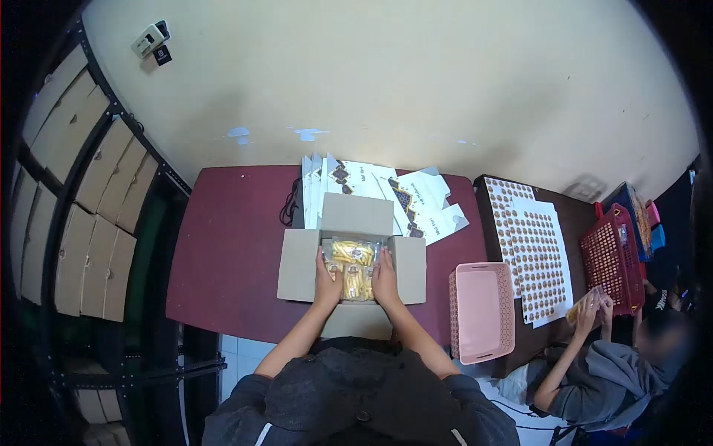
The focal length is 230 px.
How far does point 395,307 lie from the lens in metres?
0.51

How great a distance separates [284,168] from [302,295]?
1.854 feet

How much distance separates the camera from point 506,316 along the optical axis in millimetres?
627

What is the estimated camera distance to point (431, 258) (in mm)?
758

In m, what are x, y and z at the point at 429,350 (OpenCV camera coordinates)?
(0.147, 0.264, 0.416)

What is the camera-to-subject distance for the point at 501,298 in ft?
2.20

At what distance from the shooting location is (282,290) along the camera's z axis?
0.54 m

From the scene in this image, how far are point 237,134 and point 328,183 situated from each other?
0.38m

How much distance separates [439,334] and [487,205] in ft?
1.73

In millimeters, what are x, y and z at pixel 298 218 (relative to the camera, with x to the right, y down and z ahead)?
(-200, -25, 724)

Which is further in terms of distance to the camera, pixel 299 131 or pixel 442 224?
pixel 442 224

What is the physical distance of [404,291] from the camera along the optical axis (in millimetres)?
588

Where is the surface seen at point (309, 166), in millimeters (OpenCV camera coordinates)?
(-184, -216, 797)

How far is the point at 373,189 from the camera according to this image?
2.582 feet

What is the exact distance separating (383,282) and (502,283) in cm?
47.2

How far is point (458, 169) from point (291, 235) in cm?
68.4

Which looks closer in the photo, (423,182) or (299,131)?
(299,131)

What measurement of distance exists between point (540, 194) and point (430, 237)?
0.69 metres

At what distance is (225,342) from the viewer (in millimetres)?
1160

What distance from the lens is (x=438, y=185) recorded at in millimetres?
834
